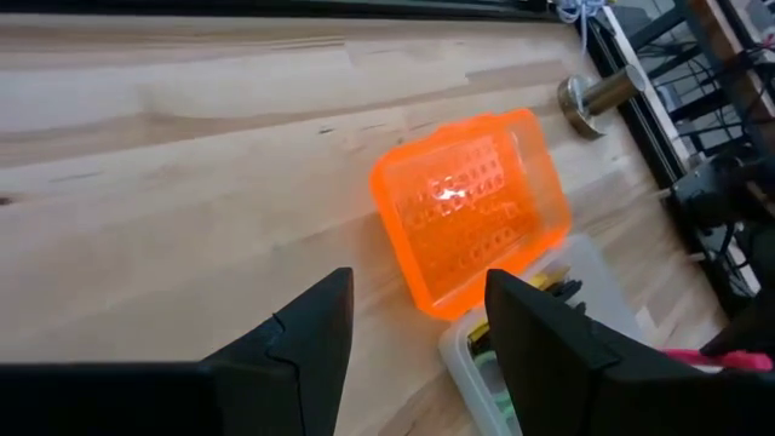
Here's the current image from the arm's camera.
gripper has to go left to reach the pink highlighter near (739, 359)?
No

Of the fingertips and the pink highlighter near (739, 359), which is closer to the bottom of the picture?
The pink highlighter near (739, 359) is closer to the bottom edge than the fingertips.

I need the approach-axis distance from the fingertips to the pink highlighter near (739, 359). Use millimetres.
Around 88 mm forward.

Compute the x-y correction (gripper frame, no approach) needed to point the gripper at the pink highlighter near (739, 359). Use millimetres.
The gripper should go 191 mm right and 96 mm down.

